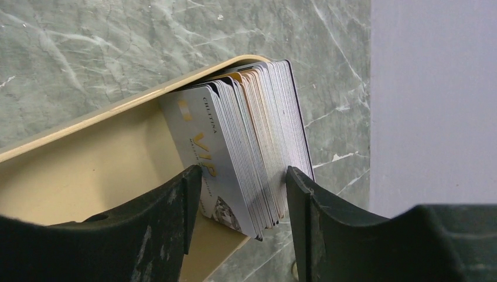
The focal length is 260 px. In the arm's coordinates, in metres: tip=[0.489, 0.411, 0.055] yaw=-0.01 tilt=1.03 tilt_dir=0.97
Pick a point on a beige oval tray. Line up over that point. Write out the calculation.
Beige oval tray: pixel (92, 163)
Spot straight below the gripper: (243, 171)
Gap right in the picture ≈ -0.069 m
Gap up in the picture ≈ 0.007 m
Picture right, in the arm's axes = (cos(yaw), sin(yaw)) = (cos(-0.01), sin(-0.01)) = (1.000, -0.010)
Picture up, in the arm's axes = (-sin(yaw), cos(yaw)) = (0.010, 1.000)
Move = gap right × picture right + gap up × picture up = -0.069 × (1.000, -0.010) + 0.007 × (0.010, 1.000) = (-0.069, 0.008) m
Goal = tip + move = (0.489, 0.411) + (-0.069, 0.008) = (0.420, 0.419) m
Length of the move = √((-0.069)² + 0.008²) = 0.069 m
Lined up before the move (within 0.02 m)? 0.069 ≥ 0.02, so no
